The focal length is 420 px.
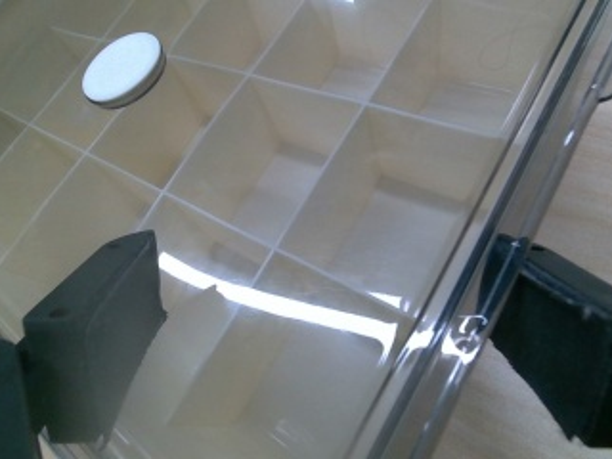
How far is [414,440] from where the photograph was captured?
0.08m

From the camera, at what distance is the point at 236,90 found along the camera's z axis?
17.3 cm

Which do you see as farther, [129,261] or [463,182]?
[463,182]

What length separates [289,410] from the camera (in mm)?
158

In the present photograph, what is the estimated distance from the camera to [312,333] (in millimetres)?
167

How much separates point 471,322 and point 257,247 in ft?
0.28

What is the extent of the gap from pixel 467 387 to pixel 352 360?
4.0 cm

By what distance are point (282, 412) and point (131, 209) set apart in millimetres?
124

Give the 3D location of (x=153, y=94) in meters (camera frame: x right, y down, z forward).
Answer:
(-0.075, -0.067, 0.200)

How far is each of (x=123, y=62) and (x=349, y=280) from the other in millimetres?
123

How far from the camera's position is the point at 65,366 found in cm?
6.2

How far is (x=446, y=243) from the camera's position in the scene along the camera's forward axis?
6.63 inches

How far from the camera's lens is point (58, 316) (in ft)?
0.20

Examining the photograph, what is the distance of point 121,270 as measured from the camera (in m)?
0.08

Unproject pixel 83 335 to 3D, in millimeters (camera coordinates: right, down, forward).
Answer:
(-34, 16, 61)

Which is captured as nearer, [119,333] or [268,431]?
[119,333]

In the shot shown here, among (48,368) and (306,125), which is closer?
(48,368)
